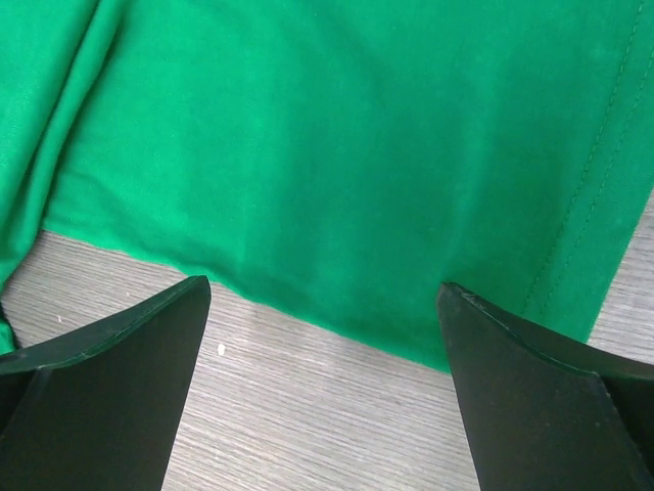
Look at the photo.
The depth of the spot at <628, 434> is 5.7 centimetres.
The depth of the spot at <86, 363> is 7.6 centimetres.
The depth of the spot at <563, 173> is 13.1 centimetres.
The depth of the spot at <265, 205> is 17.1 centimetres.
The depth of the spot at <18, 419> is 6.0 centimetres.
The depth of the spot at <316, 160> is 16.1 centimetres.
